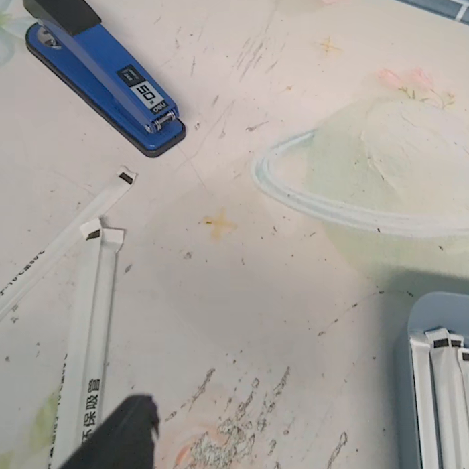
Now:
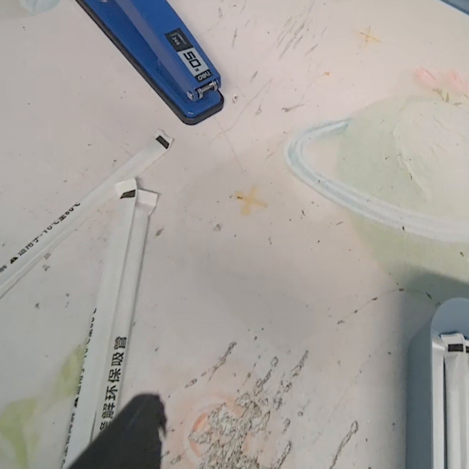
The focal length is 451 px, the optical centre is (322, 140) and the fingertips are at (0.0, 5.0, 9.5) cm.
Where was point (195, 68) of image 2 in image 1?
[150, 101]
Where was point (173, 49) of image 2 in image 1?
[126, 85]
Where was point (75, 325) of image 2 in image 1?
[47, 373]
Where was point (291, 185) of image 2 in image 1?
[261, 203]
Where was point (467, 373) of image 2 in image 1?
[455, 368]
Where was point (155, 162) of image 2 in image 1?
[119, 199]
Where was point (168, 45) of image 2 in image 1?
[121, 82]
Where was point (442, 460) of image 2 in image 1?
[436, 460]
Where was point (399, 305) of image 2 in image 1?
[380, 308]
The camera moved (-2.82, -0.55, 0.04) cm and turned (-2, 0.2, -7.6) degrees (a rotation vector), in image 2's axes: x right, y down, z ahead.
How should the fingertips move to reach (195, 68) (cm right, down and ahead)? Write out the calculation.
Match in image 1: (150, 101)
Lens distortion: small
With the camera's turn undone = (150, 101) rotated by (2, -0.2, 7.6) degrees = (155, 62)
Shift in x = 155 - 195 = -40 px
Pixels from centre = 155 - 322 = -167 px
Depth = (focal length × move right - pixels from centre × move ahead) / shift = (451 × (-2.82) - (-167) × 0.04) / (-40) = (-1271.82 - (-6.68)) / (-40) = -1265.14 / (-40) = 31.6 cm
Right of the camera ≈ -8.9 cm
Down from the camera ≈ -4.7 cm
Offset = (right, down, depth) - fingertips = (-8.9, -4.7, 31.6) - (0.0, 5.0, 9.5) = (-8.9, -9.7, 22.1) cm
Between the fingers? no
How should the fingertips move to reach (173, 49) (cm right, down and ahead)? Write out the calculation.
Match in image 1: (126, 85)
Lens distortion: small
With the camera's turn undone = (126, 85) rotated by (2, -0.2, 7.6) degrees = (133, 43)
Shift in x = 133 - 173 = -40 px
Pixels from centre = 133 - 322 = -189 px
Depth = (focal length × move right - pixels from centre × move ahead) / shift = (451 × (-2.82) - (-189) × 0.04) / (-40) = (-1271.82 - (-7.56)) / (-40) = -1264.26 / (-40) = 31.6 cm
Right of the camera ≈ -10.5 cm
Down from the camera ≈ -6.0 cm
Offset = (right, down, depth) - fingertips = (-10.5, -6.0, 31.6) - (0.0, 5.0, 9.5) = (-10.5, -11.0, 22.1) cm
Between the fingers? no
